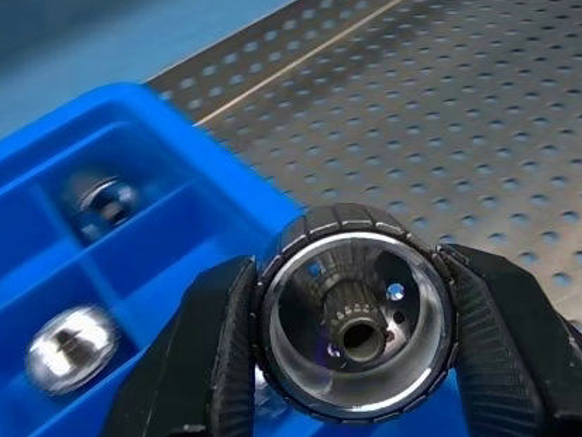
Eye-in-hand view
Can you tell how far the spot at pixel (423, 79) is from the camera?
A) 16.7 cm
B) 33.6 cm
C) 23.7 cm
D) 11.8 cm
B) 33.6 cm
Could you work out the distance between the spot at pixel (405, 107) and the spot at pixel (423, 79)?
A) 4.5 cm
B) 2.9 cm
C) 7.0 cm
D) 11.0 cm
B) 2.9 cm
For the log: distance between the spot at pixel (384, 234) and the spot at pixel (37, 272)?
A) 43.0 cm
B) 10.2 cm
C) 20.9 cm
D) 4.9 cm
C) 20.9 cm
